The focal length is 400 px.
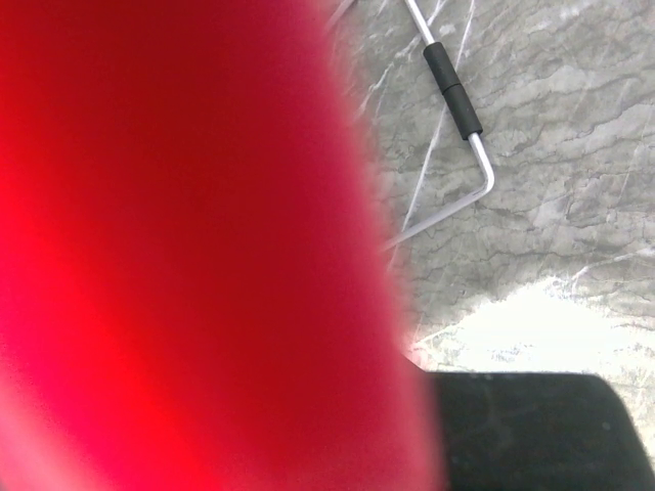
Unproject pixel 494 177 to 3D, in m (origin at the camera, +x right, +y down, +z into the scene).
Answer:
(0.077, -0.032, 0.194)

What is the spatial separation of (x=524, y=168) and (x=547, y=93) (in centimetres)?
3.3

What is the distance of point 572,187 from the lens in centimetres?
17.0

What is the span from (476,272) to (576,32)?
0.373 ft

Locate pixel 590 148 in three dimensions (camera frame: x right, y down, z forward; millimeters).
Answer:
(104, -39, 163)

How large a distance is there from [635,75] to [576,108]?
0.02 m

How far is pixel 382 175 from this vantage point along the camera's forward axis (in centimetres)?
24.6

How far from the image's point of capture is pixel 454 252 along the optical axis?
0.704 feet

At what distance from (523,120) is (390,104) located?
80 mm

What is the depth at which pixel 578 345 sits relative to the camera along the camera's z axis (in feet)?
0.57

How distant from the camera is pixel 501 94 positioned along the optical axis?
0.19 meters

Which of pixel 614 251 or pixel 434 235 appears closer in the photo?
pixel 614 251

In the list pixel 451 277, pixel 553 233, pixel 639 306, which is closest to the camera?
pixel 639 306

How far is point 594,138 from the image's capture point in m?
0.16

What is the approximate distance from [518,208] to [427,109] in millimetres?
73

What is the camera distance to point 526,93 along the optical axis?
180 mm

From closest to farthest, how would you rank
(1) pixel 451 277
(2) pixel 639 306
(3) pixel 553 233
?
(2) pixel 639 306 → (3) pixel 553 233 → (1) pixel 451 277

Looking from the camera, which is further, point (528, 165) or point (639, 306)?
point (528, 165)

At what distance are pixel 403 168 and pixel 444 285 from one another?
7.1 cm

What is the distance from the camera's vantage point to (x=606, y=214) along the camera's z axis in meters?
0.16

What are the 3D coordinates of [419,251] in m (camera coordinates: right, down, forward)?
(0.048, 0.004, 0.232)

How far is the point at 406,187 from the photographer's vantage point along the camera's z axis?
23.3 cm

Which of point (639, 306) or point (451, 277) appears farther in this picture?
point (451, 277)
